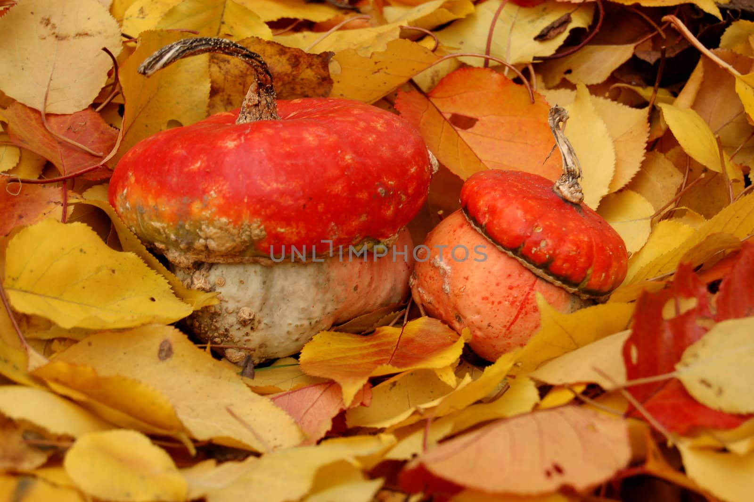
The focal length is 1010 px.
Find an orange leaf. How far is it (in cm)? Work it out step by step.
Location: (527, 454)
Edge pixels: (403, 474), (626, 440)
Apparent span = √((626 - 403)² + (474 - 440)²) = 226 px
Actual span ≈ 7.1 cm
Distance = focal length × actual span / apparent span = 1010 × 7.1 / 226 = 31.7 cm
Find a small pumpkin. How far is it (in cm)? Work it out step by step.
Location: (277, 207)
Edge pixels: (118, 164), (410, 246)
Apparent span = √((410 - 118)² + (246 - 164)²) = 303 px
Actual span ≈ 11.7 cm
Distance = focal length × actual span / apparent span = 1010 × 11.7 / 303 = 39.0 cm
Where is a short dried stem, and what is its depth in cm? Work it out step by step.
Location: (224, 46)
Edge pixels: (165, 46), (277, 104)
Apparent span = √((277 - 165)² + (104 - 46)²) = 126 px
Actual span ≈ 4.9 cm
Distance = focal length × actual span / apparent span = 1010 × 4.9 / 126 = 39.3 cm
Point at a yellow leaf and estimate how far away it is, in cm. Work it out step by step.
Location: (188, 387)
Edge pixels: (89, 337), (299, 441)
Apparent span = √((299 - 89)² + (441 - 337)²) = 234 px
Actual span ≈ 8.5 cm
Distance = focal length × actual span / apparent span = 1010 × 8.5 / 234 = 36.7 cm
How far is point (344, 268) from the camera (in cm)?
41.4
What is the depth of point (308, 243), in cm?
38.4
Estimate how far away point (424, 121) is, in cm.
47.6
